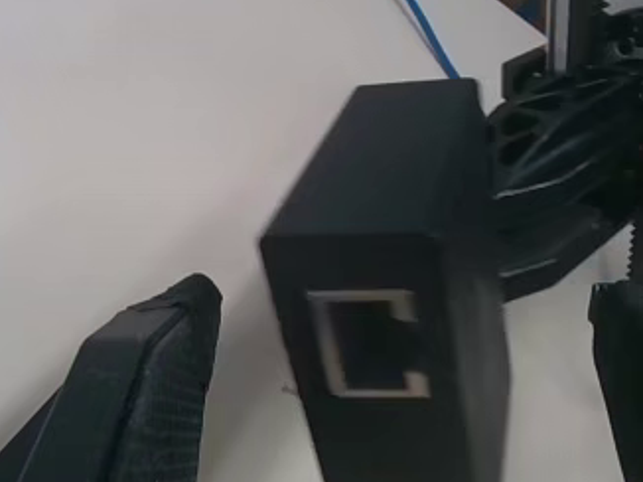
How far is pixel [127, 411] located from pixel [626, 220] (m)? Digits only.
0.133
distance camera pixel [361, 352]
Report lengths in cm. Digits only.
8.4
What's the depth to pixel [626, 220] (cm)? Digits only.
17.1
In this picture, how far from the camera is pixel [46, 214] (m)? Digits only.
0.211
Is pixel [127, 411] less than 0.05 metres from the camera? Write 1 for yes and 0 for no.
0
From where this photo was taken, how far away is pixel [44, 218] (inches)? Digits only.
8.3
